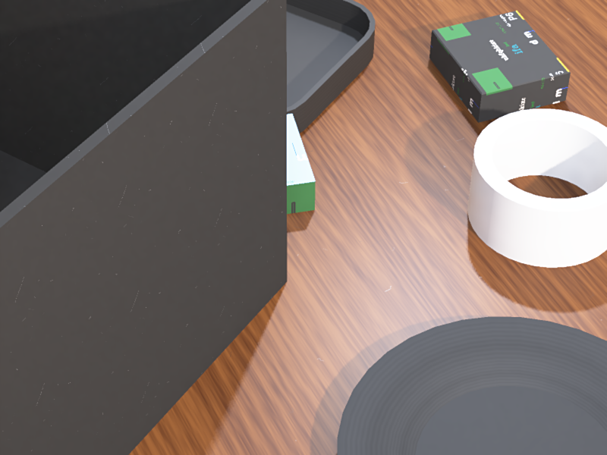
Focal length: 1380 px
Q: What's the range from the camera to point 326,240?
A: In camera coordinates, point 326,240 has a depth of 88.2 centimeters.
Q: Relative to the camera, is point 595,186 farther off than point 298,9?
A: Nope.
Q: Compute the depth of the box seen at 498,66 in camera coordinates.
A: The box seen at 498,66 is at a depth of 97.2 centimeters.
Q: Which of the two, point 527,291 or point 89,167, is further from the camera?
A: Out of point 527,291 and point 89,167, the one further from the camera is point 527,291.
